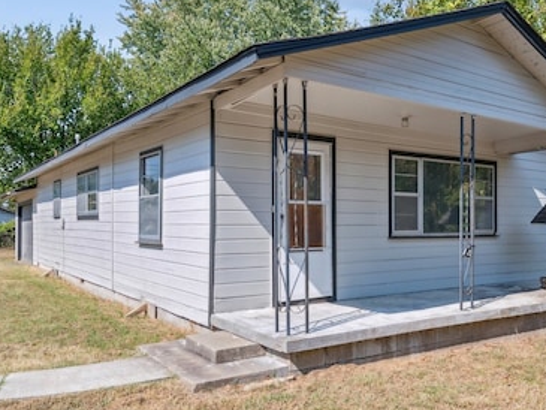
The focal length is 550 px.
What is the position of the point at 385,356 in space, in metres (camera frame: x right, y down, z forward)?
(1.14, 1.53, 5.41)

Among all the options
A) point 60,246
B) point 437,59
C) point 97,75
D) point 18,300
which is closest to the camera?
point 437,59

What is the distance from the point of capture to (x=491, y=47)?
21.8ft

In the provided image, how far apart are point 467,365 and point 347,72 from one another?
3.08 metres

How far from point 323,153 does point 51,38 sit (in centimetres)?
2179

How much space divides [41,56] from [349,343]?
21819mm

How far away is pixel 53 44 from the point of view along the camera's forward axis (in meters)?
25.0

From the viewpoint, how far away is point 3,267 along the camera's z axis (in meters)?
16.8

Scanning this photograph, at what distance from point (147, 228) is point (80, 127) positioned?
54.2 feet

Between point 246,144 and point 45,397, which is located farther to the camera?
point 246,144

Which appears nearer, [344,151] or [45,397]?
[45,397]

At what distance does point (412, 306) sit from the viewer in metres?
6.49

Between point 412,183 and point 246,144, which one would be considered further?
point 412,183

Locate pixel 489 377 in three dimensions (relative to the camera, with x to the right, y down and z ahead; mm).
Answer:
(1978, 1578, 4779)

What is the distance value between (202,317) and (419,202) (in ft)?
11.5

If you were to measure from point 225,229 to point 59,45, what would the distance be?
20573 millimetres

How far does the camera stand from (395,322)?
18.0 ft

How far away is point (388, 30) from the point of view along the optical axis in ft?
17.1

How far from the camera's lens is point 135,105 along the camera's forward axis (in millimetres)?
24980

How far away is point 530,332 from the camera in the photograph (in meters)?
6.51

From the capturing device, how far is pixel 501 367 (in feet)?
16.8

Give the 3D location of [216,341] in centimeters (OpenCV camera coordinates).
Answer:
(-53, 131, 533)

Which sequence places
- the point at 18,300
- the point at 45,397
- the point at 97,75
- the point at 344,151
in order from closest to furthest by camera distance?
the point at 45,397
the point at 344,151
the point at 18,300
the point at 97,75
